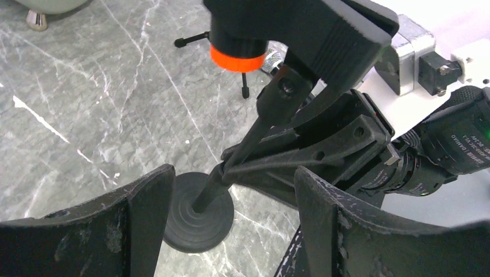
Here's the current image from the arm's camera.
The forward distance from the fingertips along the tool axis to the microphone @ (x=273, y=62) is 37.7cm.
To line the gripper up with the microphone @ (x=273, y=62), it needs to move 6.2cm to the right.
